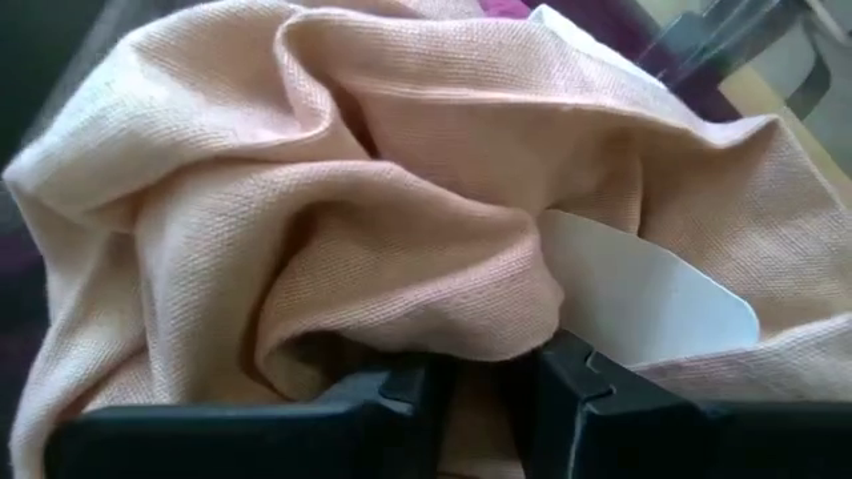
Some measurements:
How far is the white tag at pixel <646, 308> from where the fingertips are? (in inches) 1.5 in, roughly.
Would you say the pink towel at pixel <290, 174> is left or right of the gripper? I'm going with left.
